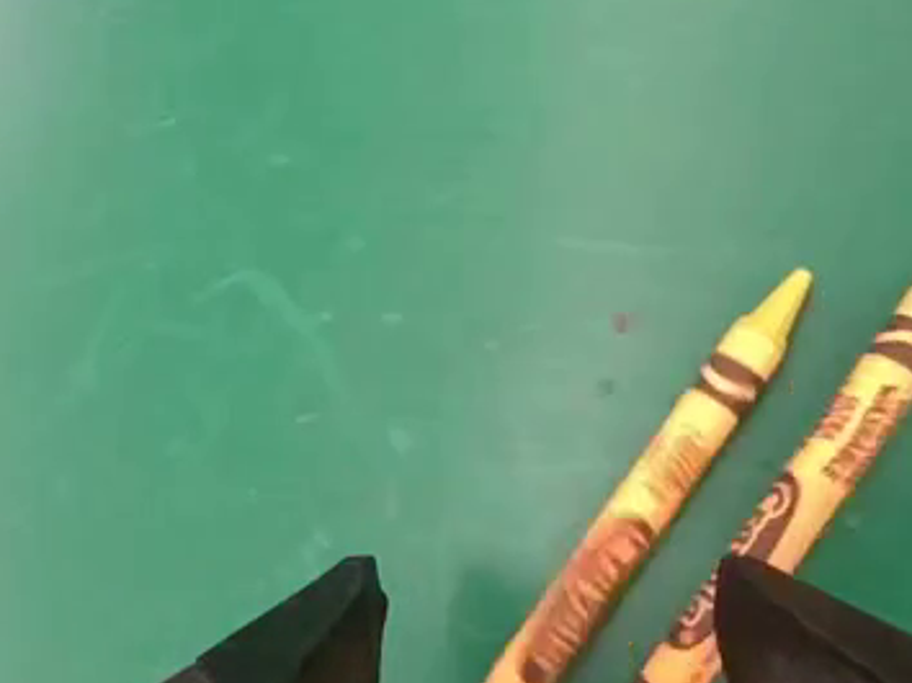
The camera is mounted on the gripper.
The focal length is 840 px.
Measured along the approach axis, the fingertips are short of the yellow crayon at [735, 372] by 19 millimetres.
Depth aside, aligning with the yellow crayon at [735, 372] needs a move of 27 millimetres to the right and 26 millimetres up.
